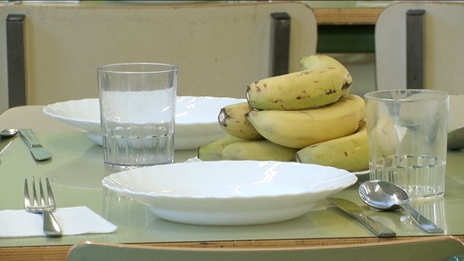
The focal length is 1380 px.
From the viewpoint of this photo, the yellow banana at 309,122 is 1.4 m away.
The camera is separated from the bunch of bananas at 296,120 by 1.4 m.
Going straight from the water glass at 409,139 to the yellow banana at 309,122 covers 0.1 m.
